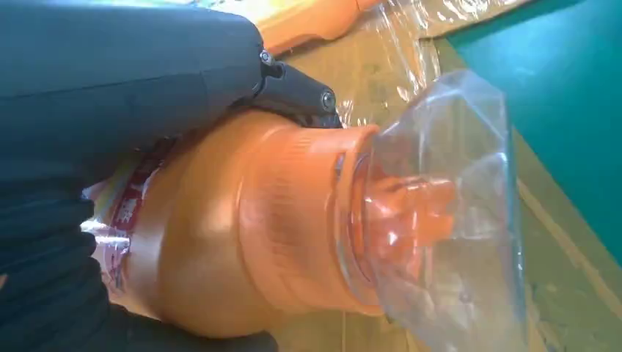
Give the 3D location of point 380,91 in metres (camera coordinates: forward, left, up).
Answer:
(0.236, -0.048, 0.065)

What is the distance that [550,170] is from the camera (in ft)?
0.464

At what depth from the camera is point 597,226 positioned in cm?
11.9

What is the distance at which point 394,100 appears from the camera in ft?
0.723

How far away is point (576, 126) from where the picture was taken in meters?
0.151

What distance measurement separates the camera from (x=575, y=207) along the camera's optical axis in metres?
0.127

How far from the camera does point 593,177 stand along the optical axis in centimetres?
13.2

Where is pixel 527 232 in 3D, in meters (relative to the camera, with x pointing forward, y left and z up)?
(0.127, -0.086, -0.023)

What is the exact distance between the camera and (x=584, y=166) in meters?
0.137

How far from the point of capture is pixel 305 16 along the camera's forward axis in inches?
11.44

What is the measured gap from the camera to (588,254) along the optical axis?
0.374ft
